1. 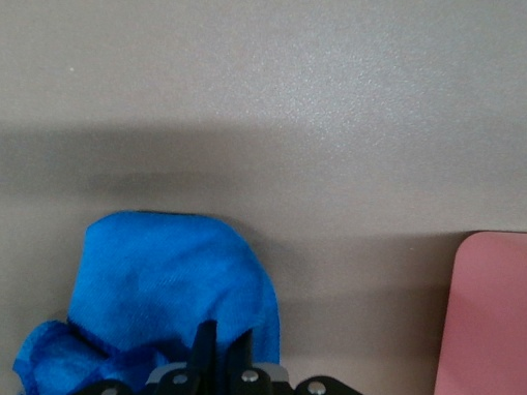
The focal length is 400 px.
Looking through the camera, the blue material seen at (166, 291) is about 15.7 cm away.
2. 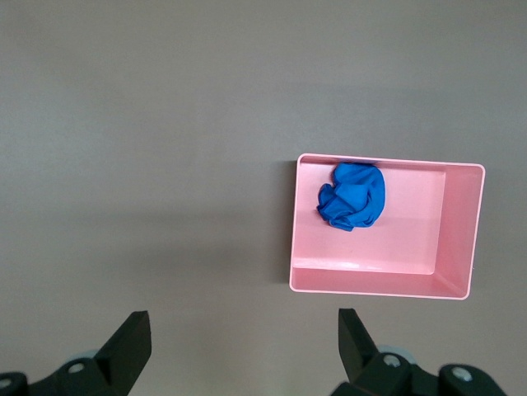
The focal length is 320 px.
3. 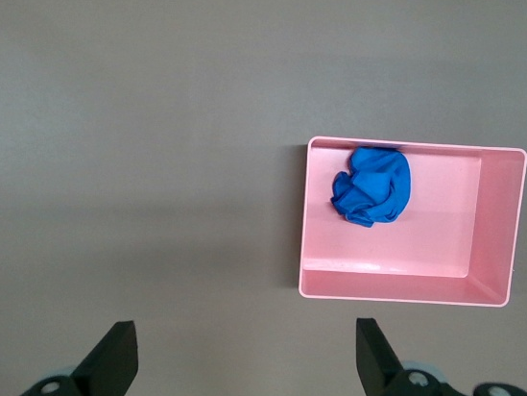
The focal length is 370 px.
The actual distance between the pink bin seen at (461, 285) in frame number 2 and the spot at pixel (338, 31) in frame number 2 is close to 53.2 cm.
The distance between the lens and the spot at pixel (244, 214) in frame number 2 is 65.3 cm.
